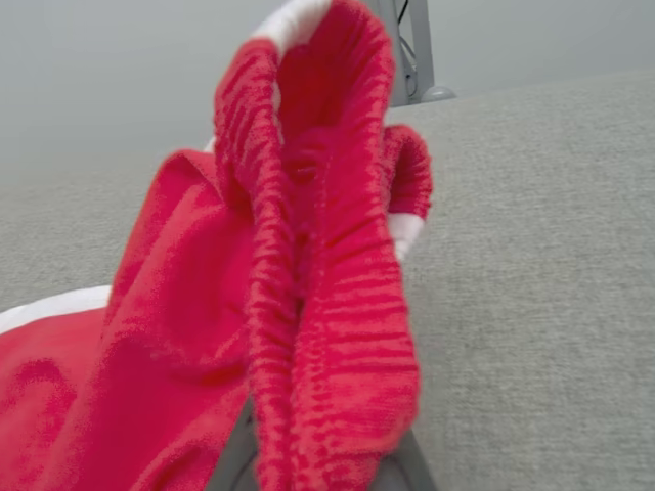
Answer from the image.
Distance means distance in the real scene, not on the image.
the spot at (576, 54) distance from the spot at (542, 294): 47.5 cm
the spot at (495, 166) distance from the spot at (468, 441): 13.8 cm
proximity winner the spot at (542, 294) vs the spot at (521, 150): the spot at (542, 294)
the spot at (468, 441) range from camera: 13.1 cm
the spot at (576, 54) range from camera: 54.6 cm
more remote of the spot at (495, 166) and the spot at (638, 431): the spot at (495, 166)
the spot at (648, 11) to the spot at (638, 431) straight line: 52.5 cm
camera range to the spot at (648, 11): 51.1 cm
